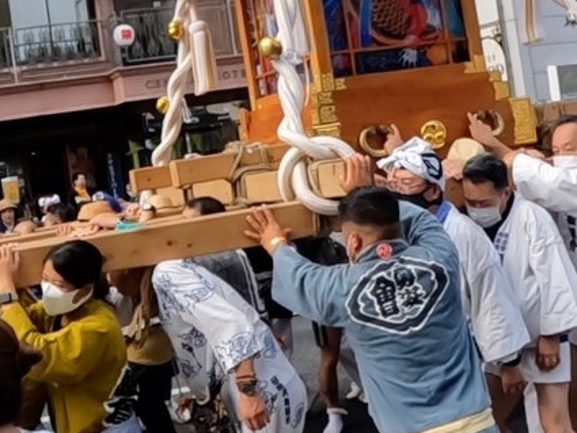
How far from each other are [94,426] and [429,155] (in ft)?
5.96

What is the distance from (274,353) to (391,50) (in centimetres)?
203

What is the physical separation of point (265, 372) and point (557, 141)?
182 centimetres

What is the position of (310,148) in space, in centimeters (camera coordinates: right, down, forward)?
(10, -30, 469)

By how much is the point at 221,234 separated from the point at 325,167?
60cm

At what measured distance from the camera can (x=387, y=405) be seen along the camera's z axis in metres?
3.72

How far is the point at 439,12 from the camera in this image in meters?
6.12

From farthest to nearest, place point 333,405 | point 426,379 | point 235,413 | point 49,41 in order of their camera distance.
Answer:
point 49,41, point 333,405, point 235,413, point 426,379

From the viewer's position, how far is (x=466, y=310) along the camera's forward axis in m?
4.71

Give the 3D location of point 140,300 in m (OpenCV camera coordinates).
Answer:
(-0.80, 0.45, 5.78)

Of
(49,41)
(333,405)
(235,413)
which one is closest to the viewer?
(235,413)

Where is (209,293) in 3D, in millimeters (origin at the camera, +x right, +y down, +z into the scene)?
(-348, 343, 4729)

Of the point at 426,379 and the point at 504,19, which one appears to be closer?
the point at 426,379

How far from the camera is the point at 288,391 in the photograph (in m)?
4.78

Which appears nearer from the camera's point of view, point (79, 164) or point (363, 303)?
point (363, 303)

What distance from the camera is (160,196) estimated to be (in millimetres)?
6484

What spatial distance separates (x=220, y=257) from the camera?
5.79m

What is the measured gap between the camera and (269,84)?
675 centimetres

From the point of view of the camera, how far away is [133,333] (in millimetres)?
6187

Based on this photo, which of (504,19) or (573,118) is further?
(504,19)

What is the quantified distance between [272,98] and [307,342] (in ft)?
18.5

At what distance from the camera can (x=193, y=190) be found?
6.11 m

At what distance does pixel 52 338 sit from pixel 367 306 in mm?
1376
